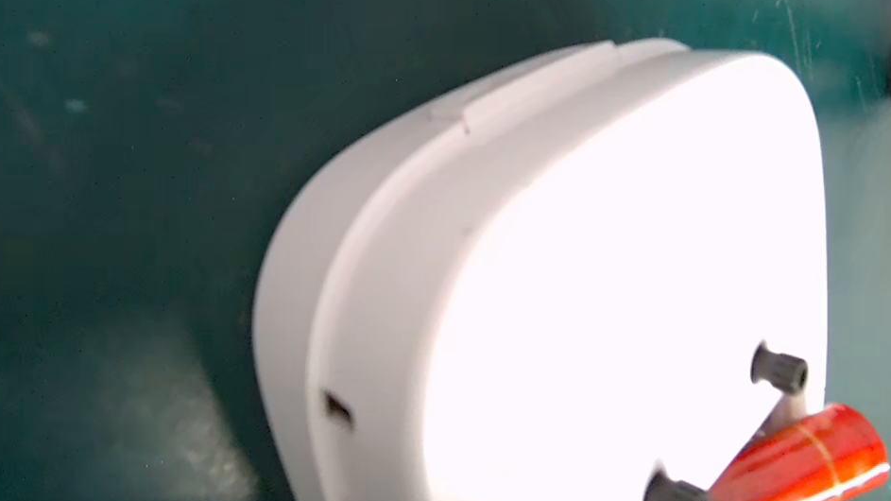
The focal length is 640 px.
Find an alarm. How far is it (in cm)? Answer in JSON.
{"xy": [561, 378], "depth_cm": 7.5}
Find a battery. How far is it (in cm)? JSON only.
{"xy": [796, 476], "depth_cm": 11.1}
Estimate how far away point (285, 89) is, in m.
0.082
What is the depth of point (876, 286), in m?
0.238
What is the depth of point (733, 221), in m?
0.095
